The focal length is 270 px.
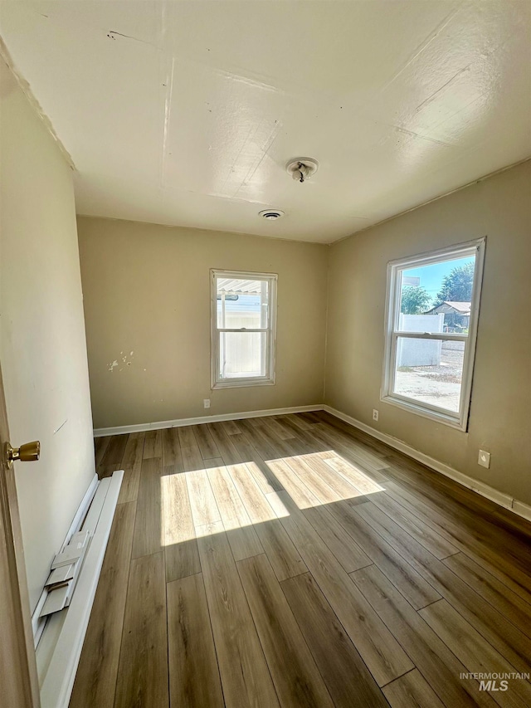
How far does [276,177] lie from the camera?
210 cm

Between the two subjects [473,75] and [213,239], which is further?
[213,239]

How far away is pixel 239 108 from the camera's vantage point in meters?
1.43

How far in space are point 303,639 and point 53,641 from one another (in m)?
1.05

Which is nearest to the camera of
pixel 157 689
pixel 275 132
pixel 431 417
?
pixel 157 689

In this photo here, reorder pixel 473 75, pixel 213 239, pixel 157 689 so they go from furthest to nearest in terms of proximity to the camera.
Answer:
1. pixel 213 239
2. pixel 473 75
3. pixel 157 689

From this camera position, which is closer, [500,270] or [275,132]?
[275,132]

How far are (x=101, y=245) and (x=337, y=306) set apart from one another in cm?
298

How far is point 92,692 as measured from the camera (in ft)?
3.24

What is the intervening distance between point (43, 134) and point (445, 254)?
2943 mm

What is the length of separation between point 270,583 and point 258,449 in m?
1.49

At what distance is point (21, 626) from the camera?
2.49ft

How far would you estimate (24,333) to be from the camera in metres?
1.23

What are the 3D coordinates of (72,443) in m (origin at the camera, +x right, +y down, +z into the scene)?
(-1.25, 0.58, 1.77)

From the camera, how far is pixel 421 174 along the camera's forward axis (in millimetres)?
2057

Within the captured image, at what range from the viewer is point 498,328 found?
2.03 meters

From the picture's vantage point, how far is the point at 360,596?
1364mm

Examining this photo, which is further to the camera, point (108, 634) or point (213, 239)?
point (213, 239)

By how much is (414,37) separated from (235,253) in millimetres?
2641

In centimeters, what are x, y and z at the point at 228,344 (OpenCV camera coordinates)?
(-50, -12, 371)

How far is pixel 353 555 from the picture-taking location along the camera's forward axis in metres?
1.60

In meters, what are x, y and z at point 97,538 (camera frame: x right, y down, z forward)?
(-1.03, 1.13, 1.68)

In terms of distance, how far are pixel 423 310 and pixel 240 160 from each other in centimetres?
209
